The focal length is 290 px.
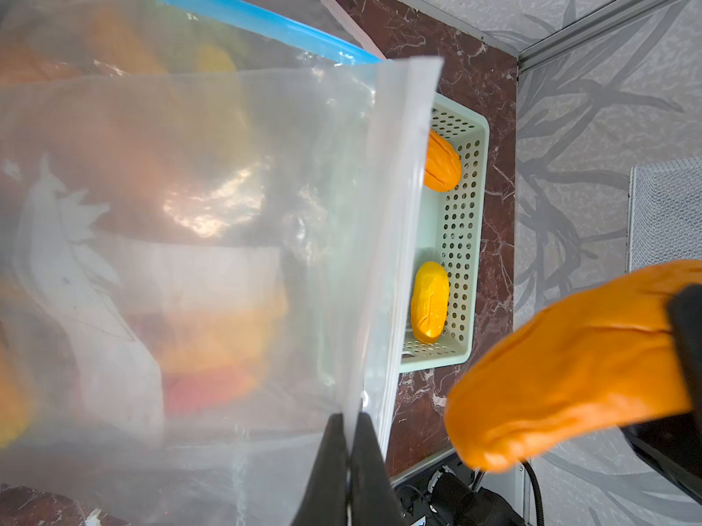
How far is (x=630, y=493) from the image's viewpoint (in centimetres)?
55.5

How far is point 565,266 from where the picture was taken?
2.044 ft

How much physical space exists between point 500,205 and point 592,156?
18.7 cm

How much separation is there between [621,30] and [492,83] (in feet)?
0.724

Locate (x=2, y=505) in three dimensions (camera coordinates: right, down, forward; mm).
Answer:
(-305, 199, 256)

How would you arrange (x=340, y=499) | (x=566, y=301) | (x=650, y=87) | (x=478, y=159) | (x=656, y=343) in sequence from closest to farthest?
(x=340, y=499) → (x=656, y=343) → (x=566, y=301) → (x=478, y=159) → (x=650, y=87)

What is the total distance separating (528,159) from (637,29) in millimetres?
244

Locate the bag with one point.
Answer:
[203,218]

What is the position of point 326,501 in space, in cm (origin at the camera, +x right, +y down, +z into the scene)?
(-0.5, 4.8, 6.3)

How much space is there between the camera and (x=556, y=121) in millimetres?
621

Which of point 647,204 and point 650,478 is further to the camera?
point 650,478

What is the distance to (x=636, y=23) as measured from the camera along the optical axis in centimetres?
50.6

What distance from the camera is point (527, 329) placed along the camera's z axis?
123 millimetres

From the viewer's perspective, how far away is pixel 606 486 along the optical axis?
1.922ft

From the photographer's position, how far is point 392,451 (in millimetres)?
486

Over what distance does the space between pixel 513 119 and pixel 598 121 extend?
145mm

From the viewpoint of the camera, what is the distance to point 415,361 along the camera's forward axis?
38.7cm

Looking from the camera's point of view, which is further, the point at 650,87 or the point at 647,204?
the point at 650,87
